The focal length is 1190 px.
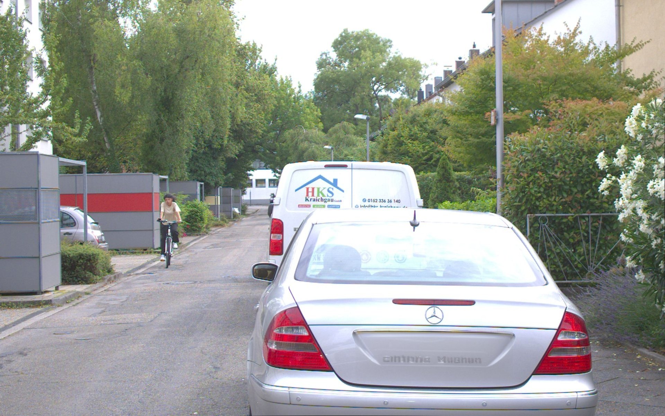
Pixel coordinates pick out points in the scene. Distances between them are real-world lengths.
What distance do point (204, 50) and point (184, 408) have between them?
40.6 m

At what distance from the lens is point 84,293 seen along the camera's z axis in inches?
752

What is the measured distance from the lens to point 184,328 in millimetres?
13715

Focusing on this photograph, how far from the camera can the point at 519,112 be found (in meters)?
19.5

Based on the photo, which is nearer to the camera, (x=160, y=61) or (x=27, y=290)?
(x=27, y=290)

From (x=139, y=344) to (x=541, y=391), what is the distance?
25.0ft

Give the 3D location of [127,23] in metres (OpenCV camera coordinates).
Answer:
(-8.63, -7.65, 50.66)

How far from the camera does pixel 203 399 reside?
8.94 meters

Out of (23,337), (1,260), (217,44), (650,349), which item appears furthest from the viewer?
(217,44)

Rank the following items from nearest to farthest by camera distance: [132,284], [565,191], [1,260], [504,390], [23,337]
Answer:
[504,390] < [23,337] < [565,191] < [1,260] < [132,284]

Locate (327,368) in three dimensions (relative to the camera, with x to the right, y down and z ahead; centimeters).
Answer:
(-1, 75, 545)

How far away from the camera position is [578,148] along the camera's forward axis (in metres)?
15.2

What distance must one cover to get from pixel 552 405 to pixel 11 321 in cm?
1164

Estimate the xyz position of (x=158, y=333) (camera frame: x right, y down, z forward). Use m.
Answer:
(-1.96, 1.46, 13.51)

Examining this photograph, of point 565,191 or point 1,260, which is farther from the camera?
point 1,260

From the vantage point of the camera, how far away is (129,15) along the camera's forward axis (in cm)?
5038

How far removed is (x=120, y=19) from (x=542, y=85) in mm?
33187

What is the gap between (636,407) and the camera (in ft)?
26.8

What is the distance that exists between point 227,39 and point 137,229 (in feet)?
56.2

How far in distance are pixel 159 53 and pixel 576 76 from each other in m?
31.7

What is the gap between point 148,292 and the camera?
65.3ft

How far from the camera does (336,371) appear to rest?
5.43m

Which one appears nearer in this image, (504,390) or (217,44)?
(504,390)
